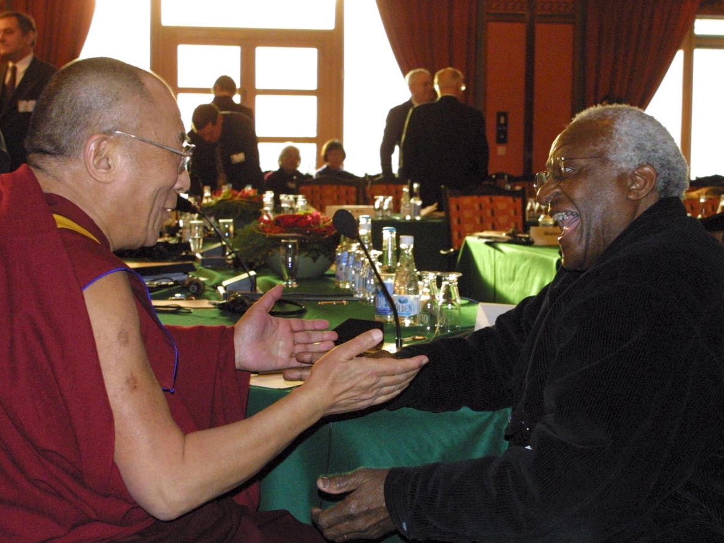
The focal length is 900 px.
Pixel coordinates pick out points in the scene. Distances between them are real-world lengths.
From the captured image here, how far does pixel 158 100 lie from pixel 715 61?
10.3m

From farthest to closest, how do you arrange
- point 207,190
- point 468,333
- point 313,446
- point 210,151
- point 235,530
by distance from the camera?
point 210,151 → point 207,190 → point 468,333 → point 313,446 → point 235,530

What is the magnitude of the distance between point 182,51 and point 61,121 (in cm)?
896

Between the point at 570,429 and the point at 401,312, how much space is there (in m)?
1.14

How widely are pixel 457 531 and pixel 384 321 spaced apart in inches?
44.2

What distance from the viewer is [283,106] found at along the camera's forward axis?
10.1 m

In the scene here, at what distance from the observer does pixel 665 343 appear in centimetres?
125

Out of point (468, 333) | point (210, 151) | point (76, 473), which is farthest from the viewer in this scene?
point (210, 151)

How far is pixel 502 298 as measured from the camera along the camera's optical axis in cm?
455

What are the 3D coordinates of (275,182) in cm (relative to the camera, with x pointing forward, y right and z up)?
(831, -79, 82)

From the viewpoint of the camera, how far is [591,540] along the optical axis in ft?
4.17

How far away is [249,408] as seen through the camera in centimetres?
178

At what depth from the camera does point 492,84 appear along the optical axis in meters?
9.90

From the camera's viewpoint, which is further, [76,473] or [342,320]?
[342,320]

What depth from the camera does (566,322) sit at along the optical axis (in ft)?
4.58

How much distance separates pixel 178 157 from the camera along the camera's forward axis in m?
1.42

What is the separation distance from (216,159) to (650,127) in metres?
5.28

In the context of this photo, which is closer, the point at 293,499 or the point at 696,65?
the point at 293,499

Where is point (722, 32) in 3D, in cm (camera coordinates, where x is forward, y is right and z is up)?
(1033, 423, 281)

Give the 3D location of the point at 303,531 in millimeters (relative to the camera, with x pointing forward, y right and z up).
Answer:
(1558, -101, -449)

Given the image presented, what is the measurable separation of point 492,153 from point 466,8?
1.60 m

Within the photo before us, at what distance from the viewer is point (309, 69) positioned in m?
10.0

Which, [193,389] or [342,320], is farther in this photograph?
[342,320]
